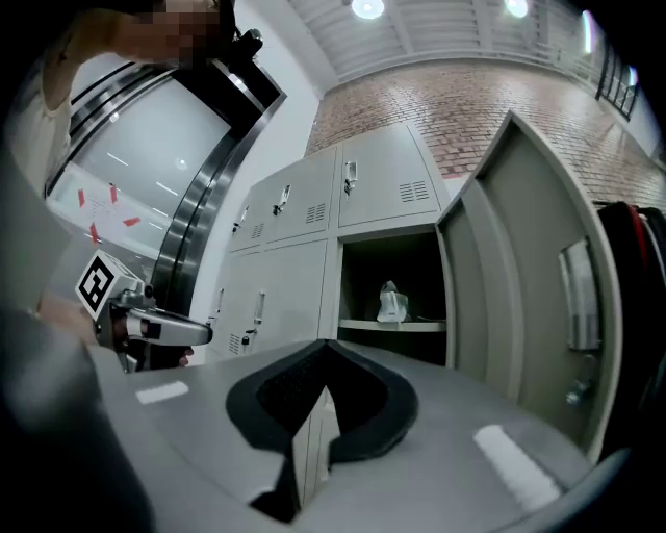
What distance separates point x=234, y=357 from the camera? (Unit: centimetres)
Its depth is about 44.8 centimetres.
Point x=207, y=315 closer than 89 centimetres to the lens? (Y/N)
Y
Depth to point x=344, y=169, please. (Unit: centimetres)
The depth is 49.8 centimetres.
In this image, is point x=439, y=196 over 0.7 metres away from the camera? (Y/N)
N
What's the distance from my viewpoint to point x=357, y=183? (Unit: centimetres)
About 45.0 centimetres.
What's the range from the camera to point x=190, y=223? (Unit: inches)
I'd say 26.9 inches.
